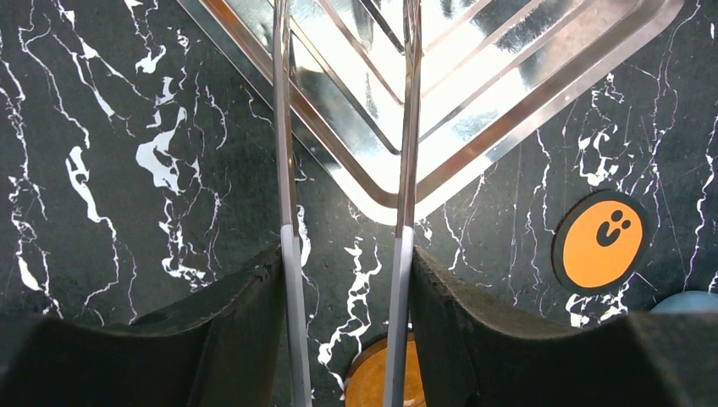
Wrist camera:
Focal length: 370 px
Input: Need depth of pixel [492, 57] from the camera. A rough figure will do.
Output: ~24 centimetres
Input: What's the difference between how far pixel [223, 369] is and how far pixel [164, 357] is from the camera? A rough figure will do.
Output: ~2 centimetres
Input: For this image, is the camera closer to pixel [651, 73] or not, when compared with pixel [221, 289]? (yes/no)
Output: no
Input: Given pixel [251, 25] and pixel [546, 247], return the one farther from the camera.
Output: pixel [546, 247]
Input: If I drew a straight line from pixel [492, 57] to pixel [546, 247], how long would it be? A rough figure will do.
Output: ~15 centimetres
